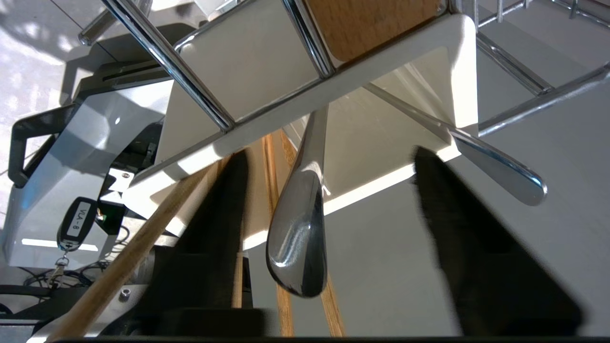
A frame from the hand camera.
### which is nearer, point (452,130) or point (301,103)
Point (301,103).

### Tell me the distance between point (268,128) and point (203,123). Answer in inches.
1.9 in.

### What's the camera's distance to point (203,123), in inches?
6.2 in.

